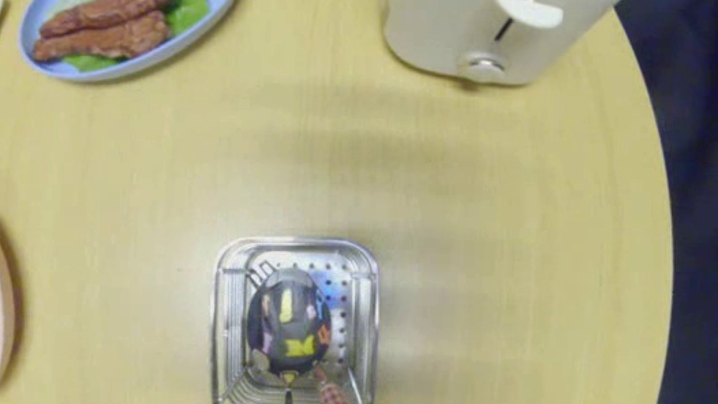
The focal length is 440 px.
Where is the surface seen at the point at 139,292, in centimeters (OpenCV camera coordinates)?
(-15.4, 6.9, 27.6)

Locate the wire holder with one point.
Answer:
(363,337)

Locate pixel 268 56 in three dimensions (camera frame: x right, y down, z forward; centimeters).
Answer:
(-6.5, -13.3, 32.3)

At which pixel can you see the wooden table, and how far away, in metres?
[174,187], 0.295 metres

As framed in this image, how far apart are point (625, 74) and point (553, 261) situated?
245mm

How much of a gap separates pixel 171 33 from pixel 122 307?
9.56 inches

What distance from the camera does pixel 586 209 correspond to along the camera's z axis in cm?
31.9

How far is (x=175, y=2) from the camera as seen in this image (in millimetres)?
308

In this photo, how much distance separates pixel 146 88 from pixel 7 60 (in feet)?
0.590

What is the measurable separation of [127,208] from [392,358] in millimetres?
225

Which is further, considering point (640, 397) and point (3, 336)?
point (640, 397)

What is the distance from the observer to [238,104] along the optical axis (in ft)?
1.025

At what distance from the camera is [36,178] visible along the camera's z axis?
28.6 centimetres

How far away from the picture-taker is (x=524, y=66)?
0.925ft

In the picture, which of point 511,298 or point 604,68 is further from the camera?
point 604,68

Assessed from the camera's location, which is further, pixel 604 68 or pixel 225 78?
pixel 604 68

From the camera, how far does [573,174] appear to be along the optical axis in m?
0.324

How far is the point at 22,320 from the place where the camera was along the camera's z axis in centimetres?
25.7

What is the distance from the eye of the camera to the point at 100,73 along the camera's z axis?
27.6 centimetres
